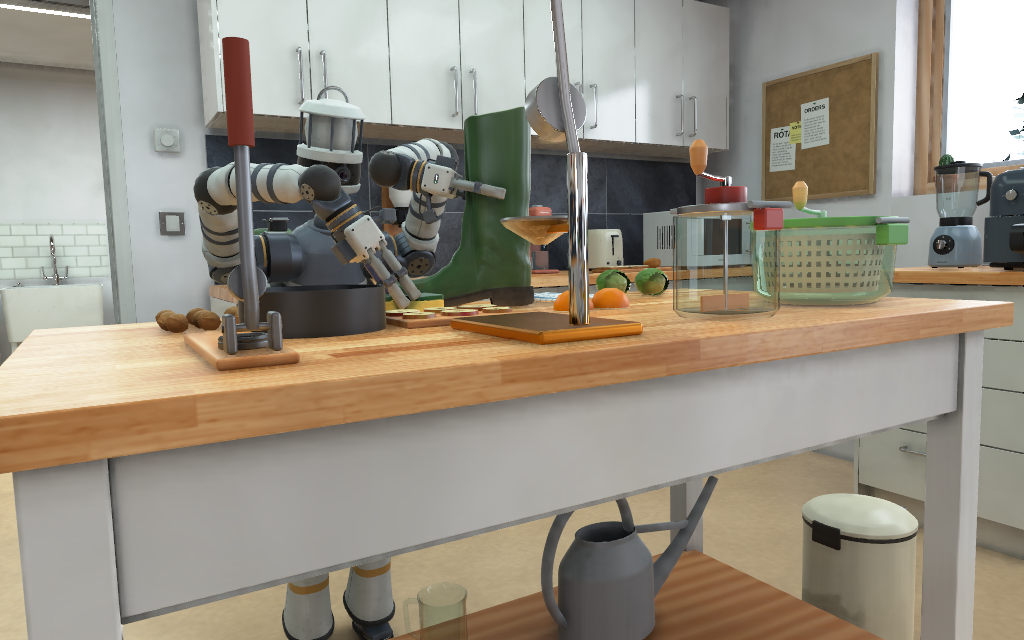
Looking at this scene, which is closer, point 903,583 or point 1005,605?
point 903,583

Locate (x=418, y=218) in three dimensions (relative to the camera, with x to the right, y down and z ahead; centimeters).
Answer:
(-22.5, -24.4, 169.0)

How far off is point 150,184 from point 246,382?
2313mm

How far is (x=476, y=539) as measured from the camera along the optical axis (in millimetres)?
2483

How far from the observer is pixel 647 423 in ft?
2.72

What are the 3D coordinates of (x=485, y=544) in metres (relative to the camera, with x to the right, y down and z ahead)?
(-0.092, 0.778, 2.438)

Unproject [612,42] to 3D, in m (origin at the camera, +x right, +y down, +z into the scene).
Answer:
(0.453, -1.250, 3.167)

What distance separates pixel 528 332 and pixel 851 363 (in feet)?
1.75

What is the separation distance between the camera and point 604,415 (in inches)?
31.32

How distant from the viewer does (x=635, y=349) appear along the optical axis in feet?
2.49

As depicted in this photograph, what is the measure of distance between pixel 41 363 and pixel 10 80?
5309 mm

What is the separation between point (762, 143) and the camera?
354.1 cm

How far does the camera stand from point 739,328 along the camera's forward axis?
0.89 meters

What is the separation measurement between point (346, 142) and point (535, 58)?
1.61 metres

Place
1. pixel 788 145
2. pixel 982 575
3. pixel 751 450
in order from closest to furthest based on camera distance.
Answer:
1. pixel 751 450
2. pixel 982 575
3. pixel 788 145

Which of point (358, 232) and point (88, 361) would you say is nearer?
point (88, 361)

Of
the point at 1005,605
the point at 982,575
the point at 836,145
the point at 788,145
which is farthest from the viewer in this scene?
the point at 788,145

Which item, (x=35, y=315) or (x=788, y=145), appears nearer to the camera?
(x=788, y=145)

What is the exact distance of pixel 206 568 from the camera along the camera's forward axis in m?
0.59

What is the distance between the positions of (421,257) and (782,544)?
5.201ft

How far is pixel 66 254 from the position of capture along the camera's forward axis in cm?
504.1

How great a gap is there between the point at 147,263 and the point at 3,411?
7.556ft

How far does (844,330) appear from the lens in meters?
0.94
